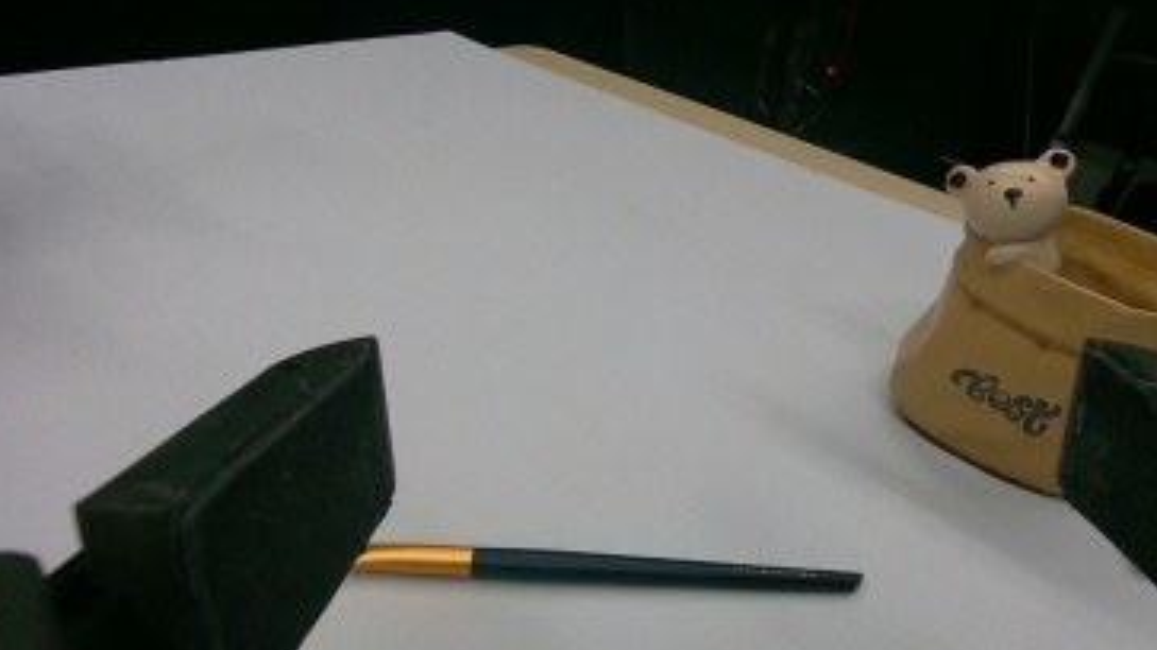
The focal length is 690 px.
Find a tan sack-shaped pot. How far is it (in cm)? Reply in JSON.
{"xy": [986, 358], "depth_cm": 22.2}
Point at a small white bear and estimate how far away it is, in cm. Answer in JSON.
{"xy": [1015, 192], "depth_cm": 19.8}
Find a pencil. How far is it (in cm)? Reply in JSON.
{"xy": [514, 565], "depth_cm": 18.5}
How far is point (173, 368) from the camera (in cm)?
24.0
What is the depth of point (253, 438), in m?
0.061
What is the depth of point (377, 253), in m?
0.317
